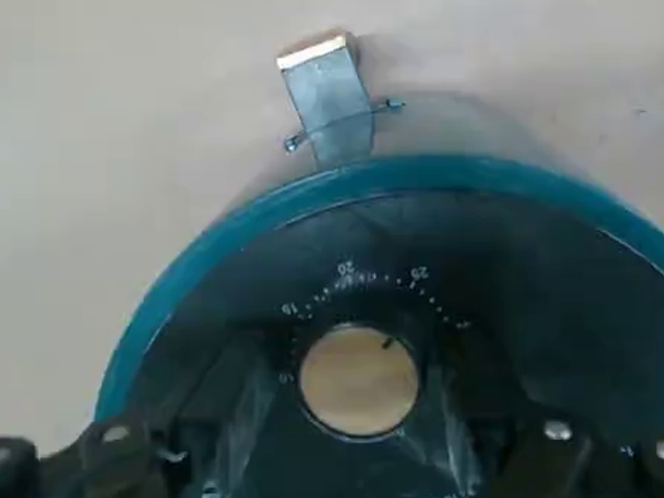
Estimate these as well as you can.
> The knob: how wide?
It's about 0.030 m across.
